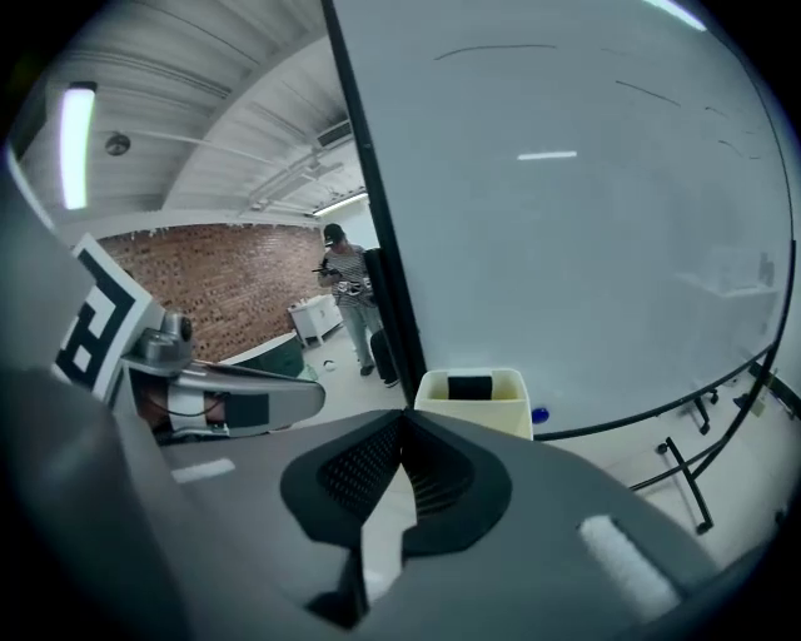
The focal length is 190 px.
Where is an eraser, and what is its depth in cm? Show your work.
Pixel: (468, 387)
Endpoints: (449, 388), (492, 388)
Apparent size = 492 − 449 = 43 px
Actual size ≈ 5.5 cm
Depth = focal length × actual size ÷ apparent size = 190 × 5.5 ÷ 43 = 24.3 cm
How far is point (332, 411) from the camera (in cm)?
156.7
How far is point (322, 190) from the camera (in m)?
2.563
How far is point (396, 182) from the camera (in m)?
0.168
